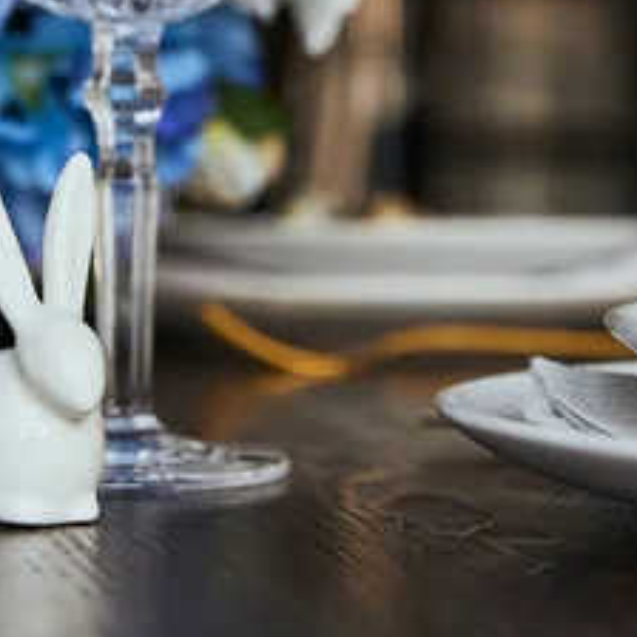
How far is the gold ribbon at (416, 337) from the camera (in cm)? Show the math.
Opposite edges: (209, 332), (628, 359)
True span ≈ 16.8 cm
Span in the image = √((628 − 209)² + (359 − 332)²) = 420 px
Focal length ≈ 2560 px
Distance = focal length × true span / span in the image = 2560 × 16.8 / 420 = 102.4 cm
